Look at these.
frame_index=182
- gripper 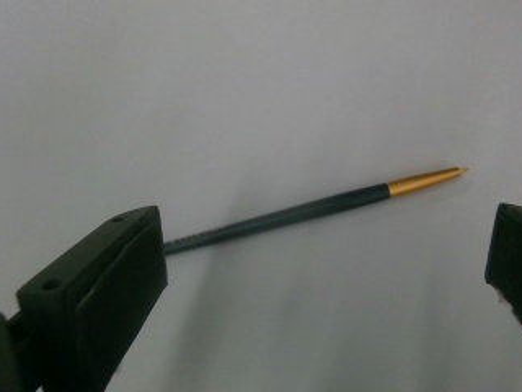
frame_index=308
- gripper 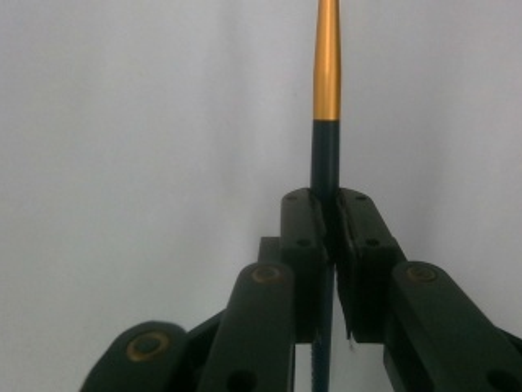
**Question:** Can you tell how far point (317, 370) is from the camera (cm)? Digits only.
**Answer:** 10.7

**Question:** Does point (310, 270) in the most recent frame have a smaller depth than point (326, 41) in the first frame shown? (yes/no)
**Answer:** Yes

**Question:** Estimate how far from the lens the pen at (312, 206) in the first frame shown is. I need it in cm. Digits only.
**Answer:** 15.2

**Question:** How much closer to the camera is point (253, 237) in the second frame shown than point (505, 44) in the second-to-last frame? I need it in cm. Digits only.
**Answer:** 3.0

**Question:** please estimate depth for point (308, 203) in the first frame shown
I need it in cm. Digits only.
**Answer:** 15.4

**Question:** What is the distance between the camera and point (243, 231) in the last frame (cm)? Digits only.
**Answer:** 14.0

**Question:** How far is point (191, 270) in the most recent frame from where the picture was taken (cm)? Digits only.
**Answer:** 14.0

